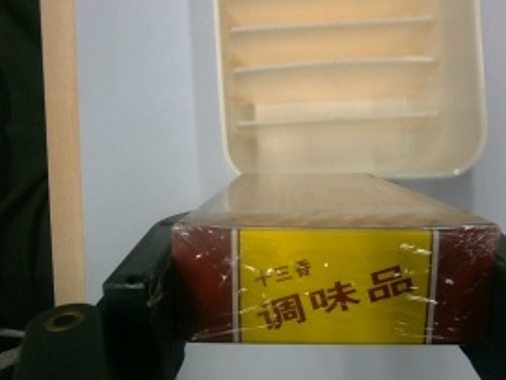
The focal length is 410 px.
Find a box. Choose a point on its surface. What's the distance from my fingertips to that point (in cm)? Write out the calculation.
Where the fingertips would meet: pixel (310, 246), depth ~ 11.2 cm
Box: pixel (324, 257), depth ~ 6.6 cm
Ahead = object depth - fingertip depth = 6.6 - 11.2 = -4.6 cm
Right of the fingertips ~ -0.1 cm
Down from the fingertips ~ -0.1 cm
Straight-line distance = sqrt(ahead**2 + right**2 + down**2) = sqrt((-4.6)**2 + (-0.1)**2 + (-0.1)**2) = 4.6 cm
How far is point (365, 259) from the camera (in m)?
0.066
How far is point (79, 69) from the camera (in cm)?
30.3
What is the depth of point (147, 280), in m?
0.061
